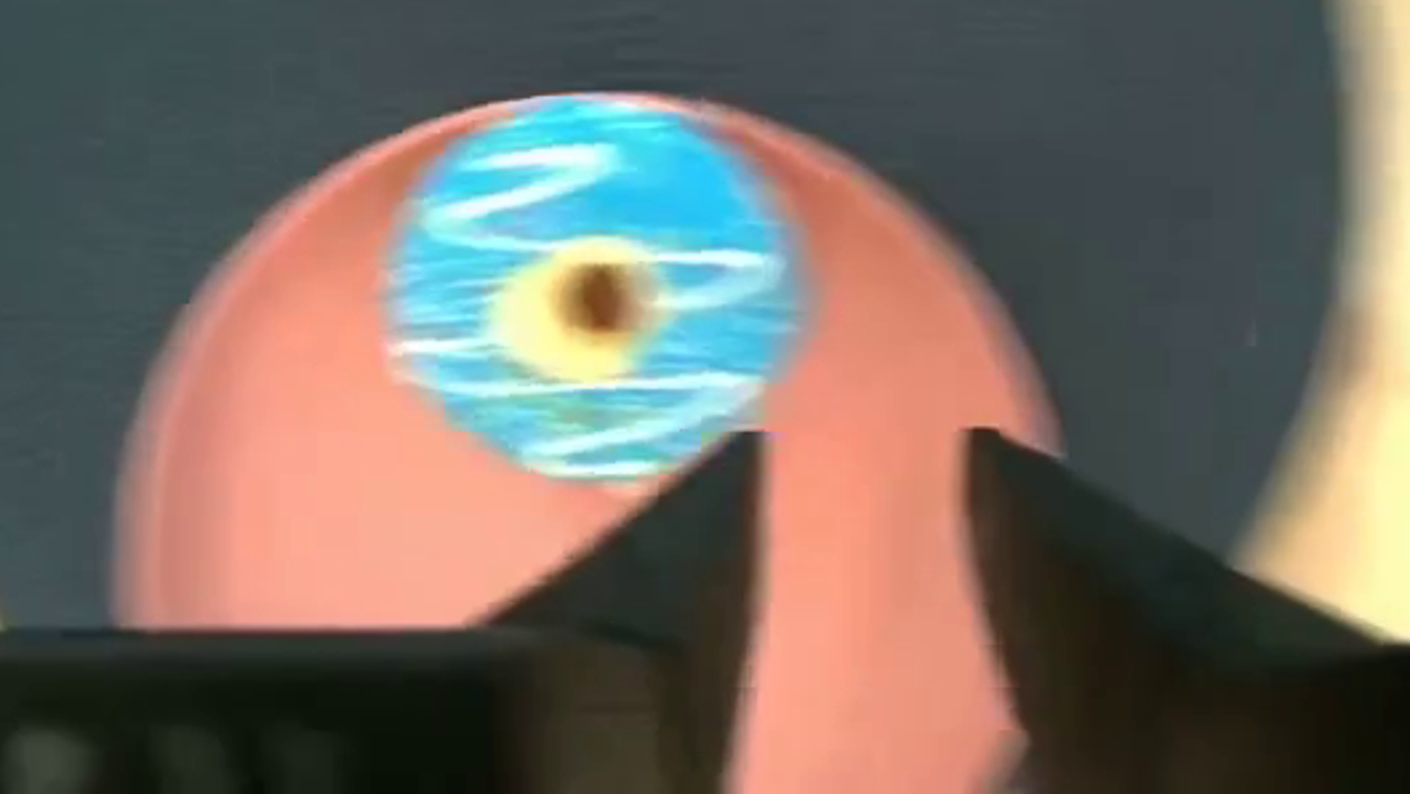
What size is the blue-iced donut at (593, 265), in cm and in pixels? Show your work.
Real size ≈ 7.8 cm
Opposite edges: (422, 188), (764, 383)
Apparent size = sqrt((764 - 422)^2 + (383 - 188)^2) = 394 px
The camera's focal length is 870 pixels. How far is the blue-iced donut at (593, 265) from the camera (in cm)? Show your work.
Distance = focal length * real size / apparent size = 870 * 7.8 / 394 = 17.2 cm
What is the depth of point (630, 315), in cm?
17.6
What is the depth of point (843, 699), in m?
0.210
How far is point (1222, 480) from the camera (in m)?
0.222
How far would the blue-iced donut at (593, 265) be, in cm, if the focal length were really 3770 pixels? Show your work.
Distance = focal length * real size / apparent size = 3770 * 7.8 / 394 = 74.6 cm
